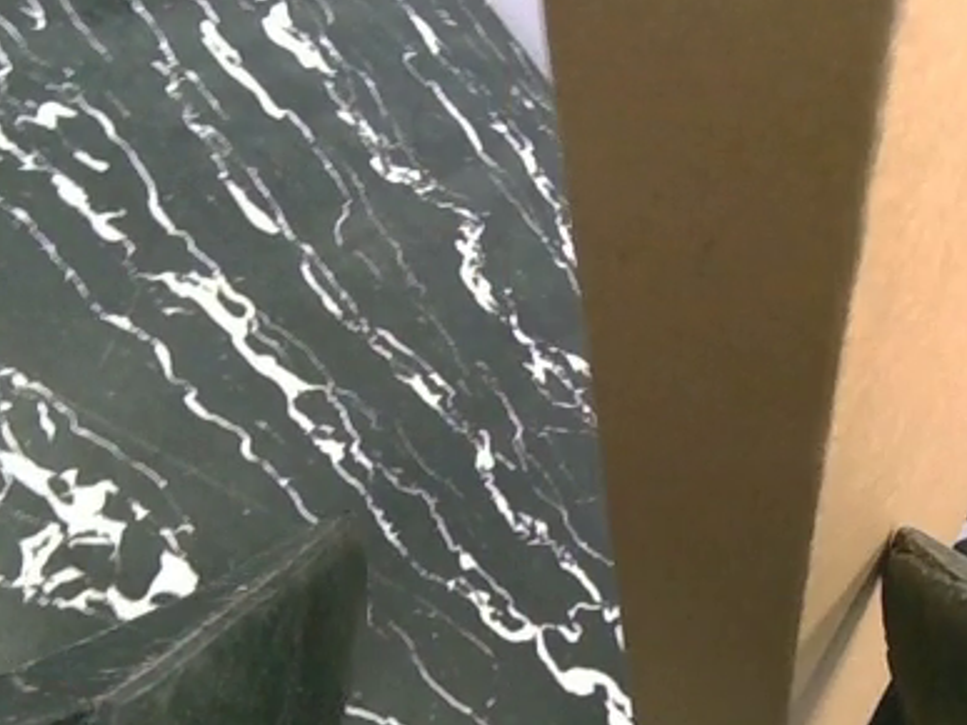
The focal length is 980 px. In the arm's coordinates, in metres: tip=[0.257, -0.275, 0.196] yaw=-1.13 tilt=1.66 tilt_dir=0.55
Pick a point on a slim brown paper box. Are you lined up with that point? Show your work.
Slim brown paper box: at (838, 68)
Where the gripper would land if lowered straight down: (617, 551)
Gap right in the picture ≈ -0.056 m (measured parallel to the ground, though from here the point appears right of the landing spot)
Gap up in the picture ≈ -0.037 m (measured parallel to the ground, though from here the point appears above the landing spot)
Picture right, in the arm's axes = (cos(yaw), sin(yaw)) = (cos(-1.13), sin(-1.13)) = (0.427, -0.904)
Picture up, in the arm's axes = (-sin(yaw), cos(yaw)) = (0.904, 0.427)
Move = gap right · picture right + gap up · picture up = -0.056 · (0.427, -0.904) + (-0.037) · (0.904, 0.427) = (-0.057, 0.035) m
Target = tip + move = (0.257, -0.275) + (-0.057, 0.035) = (0.200, -0.240) m
Length of the move = √((-0.057)² + 0.035²) = 0.067 m
Lined up (within 0.02 m)? 0.067 ≥ 0.02, so no
